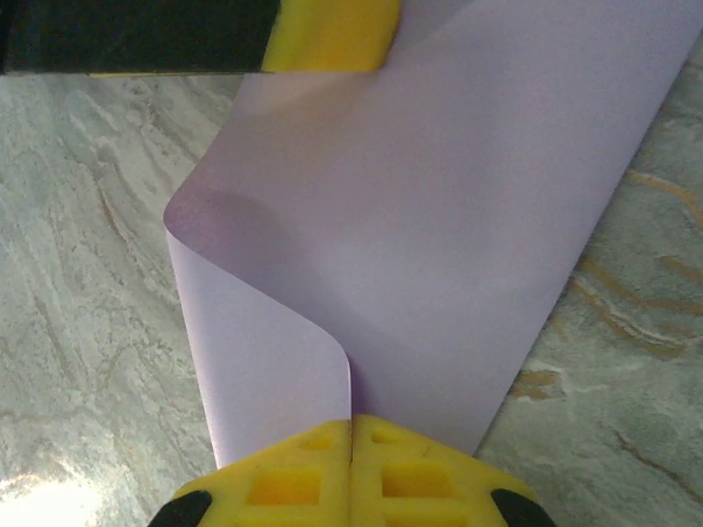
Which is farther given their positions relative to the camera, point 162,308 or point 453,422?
point 162,308

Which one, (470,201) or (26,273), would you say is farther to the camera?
(26,273)

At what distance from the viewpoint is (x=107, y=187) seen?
15.9 cm

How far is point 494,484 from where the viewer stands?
65 mm

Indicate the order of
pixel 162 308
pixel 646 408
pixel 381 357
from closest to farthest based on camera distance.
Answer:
pixel 646 408 < pixel 381 357 < pixel 162 308

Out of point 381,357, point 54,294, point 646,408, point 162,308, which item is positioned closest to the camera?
point 646,408

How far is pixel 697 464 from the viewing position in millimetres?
74

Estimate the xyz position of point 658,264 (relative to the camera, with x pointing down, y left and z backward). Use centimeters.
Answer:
(0.0, -5.2, -7.7)

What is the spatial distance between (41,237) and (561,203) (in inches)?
7.51

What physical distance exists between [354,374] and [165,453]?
7.6 cm

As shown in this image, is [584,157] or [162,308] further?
[162,308]

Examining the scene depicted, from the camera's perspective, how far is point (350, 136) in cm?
10.4

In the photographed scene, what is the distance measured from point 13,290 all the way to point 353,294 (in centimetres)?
17.0

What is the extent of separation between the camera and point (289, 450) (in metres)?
0.076

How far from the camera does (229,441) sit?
0.396ft

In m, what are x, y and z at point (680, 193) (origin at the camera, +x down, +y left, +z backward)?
(-0.012, -0.055, -0.076)

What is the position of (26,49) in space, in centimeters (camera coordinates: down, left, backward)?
(-3.0, 4.5, -6.2)

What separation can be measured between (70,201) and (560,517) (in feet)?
0.603

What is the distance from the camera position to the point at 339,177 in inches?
4.17

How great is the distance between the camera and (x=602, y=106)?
0.079 metres

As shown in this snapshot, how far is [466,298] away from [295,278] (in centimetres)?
4.2

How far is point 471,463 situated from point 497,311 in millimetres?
30

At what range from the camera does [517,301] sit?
8.6 cm
